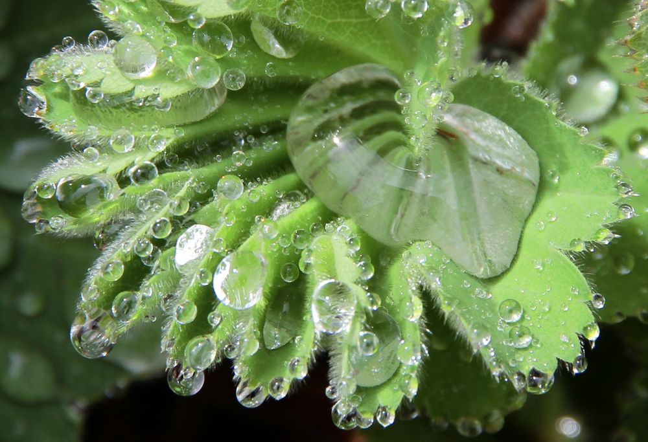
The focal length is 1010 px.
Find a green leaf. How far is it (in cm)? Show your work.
Location: (539, 266)
Edge pixels: (516, 385), (544, 103)
Apparent span = sqrt((544 - 516)**2 + (385 - 103)**2) = 283 px
Actual span ~ 1.6 cm
Depth = focal length * actual span / apparent span = 1010 * 1.6 / 283 = 5.7 cm
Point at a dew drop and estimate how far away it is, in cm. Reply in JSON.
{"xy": [240, 279], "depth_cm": 5.3}
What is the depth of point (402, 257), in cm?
5.6
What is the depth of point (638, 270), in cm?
6.4
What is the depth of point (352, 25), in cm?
5.9
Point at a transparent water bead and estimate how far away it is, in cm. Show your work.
Location: (407, 180)
Edge pixels: (293, 110), (524, 221)
Apparent span = sqrt((524 - 293)**2 + (221 - 110)**2) = 256 px
Actual span ~ 1.4 cm
Depth = focal length * actual span / apparent span = 1010 * 1.4 / 256 = 5.5 cm
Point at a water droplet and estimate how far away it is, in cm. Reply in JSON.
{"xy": [282, 318], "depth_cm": 5.5}
